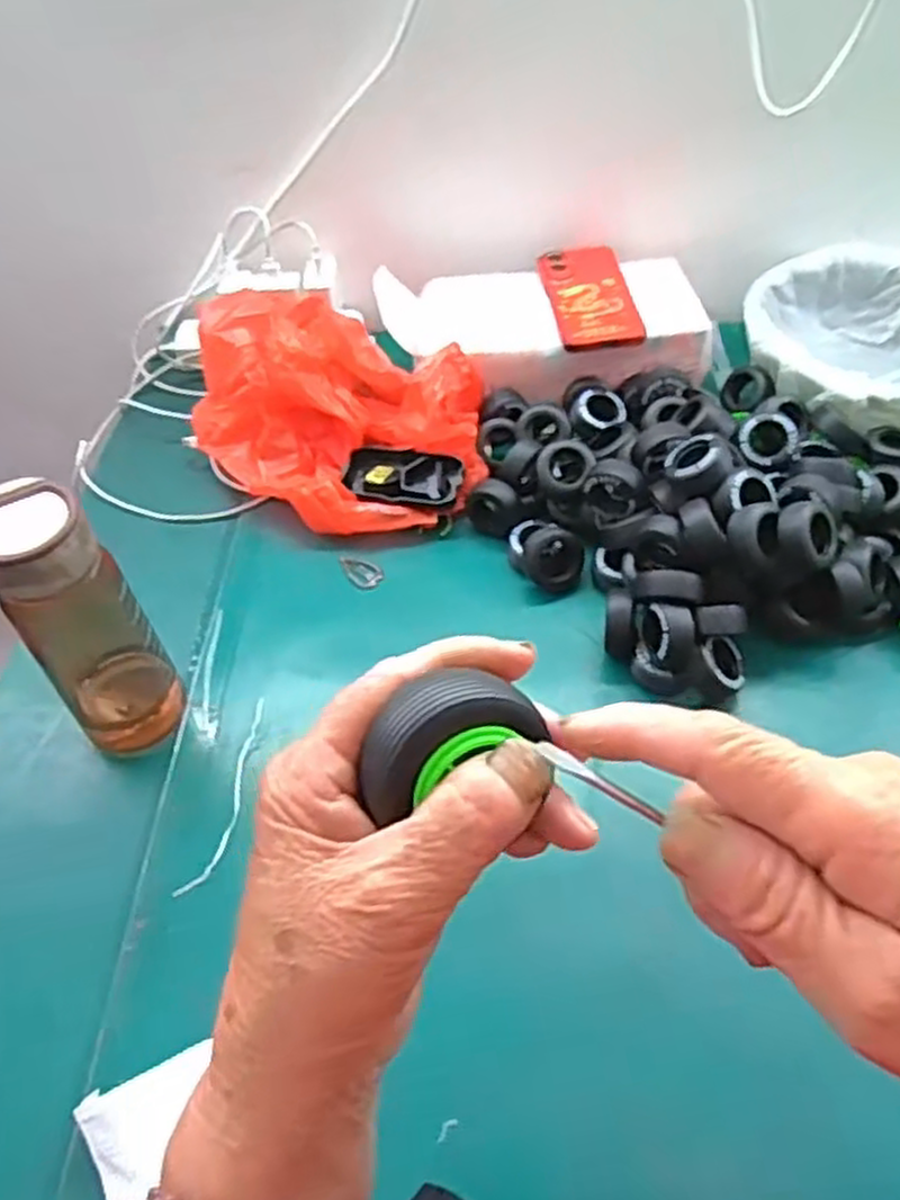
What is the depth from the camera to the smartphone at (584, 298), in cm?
83.6
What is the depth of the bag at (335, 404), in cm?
79.6
